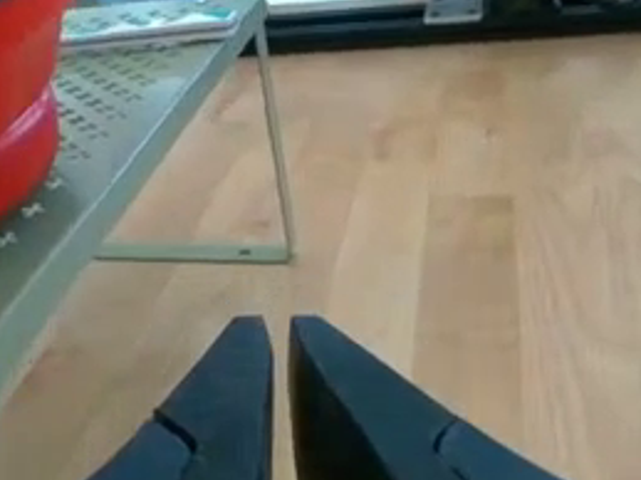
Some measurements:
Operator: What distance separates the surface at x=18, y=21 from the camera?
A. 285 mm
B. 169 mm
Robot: B
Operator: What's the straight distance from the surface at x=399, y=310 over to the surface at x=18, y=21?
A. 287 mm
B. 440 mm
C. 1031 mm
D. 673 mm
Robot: A
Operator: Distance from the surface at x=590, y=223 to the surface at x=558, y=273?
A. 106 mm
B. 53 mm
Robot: B
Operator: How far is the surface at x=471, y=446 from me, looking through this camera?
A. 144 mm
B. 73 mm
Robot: B
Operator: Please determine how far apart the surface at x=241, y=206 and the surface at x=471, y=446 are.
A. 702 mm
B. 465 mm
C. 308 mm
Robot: B
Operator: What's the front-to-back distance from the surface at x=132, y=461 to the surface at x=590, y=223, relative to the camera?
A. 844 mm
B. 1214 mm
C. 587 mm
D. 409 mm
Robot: D
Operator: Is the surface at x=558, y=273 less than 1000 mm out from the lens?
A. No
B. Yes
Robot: B
